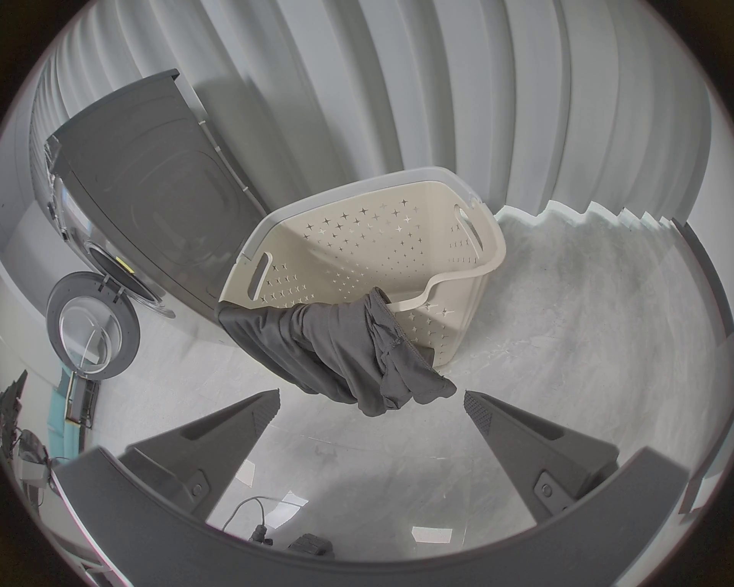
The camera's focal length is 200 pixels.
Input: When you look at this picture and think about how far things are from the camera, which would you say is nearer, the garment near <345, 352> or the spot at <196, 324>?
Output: the garment near <345, 352>
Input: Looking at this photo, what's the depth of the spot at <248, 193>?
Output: 548 millimeters
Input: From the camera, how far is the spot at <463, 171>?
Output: 575 millimeters
